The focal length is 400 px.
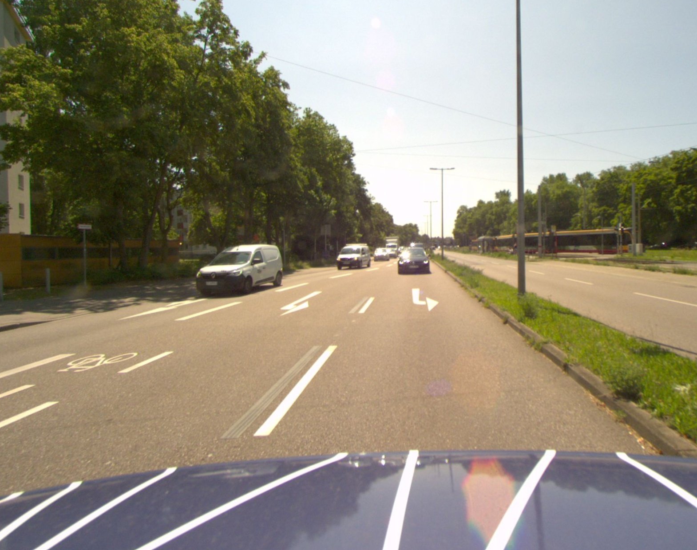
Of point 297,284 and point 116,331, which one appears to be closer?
point 116,331

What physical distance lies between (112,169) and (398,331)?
49.1ft

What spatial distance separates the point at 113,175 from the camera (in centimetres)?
1783

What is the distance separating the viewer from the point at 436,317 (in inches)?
358

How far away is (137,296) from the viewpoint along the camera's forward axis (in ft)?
54.3

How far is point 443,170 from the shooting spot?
118 ft

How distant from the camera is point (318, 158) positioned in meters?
44.3

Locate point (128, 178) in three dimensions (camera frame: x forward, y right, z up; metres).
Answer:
(17.94, -8.64, 3.99)

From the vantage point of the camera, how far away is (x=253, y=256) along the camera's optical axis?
1605 centimetres

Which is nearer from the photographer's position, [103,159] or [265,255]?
[265,255]

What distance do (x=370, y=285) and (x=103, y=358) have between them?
11065mm

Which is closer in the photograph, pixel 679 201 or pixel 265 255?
pixel 265 255

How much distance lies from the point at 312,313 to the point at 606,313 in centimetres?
717

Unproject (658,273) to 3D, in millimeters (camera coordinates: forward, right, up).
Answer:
(18529, 16061, 45)

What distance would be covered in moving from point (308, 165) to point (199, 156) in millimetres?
20650

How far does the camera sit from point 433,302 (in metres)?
11.5

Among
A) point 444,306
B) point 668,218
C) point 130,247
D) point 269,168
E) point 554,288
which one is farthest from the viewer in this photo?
point 668,218

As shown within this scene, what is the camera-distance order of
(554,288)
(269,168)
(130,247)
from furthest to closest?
(269,168) > (130,247) > (554,288)

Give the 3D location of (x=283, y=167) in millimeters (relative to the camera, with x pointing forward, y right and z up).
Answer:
(30987, -4566, 8069)

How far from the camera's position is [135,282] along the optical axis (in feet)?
68.0

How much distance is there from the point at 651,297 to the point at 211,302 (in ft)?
45.7

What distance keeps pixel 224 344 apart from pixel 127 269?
15.7 meters

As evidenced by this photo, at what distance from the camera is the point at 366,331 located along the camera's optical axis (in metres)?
8.15
